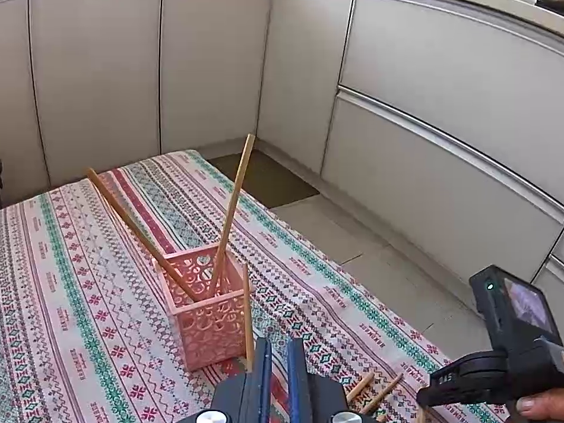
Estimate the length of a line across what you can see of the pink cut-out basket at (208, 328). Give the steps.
Actual span ≈ 11.7 cm
Edges: (193, 249), (222, 360)
Span in the image = √((222 - 193)² + (360 - 249)²) = 115 px
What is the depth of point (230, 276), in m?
0.349
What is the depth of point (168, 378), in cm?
34.7
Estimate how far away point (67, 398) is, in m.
0.305
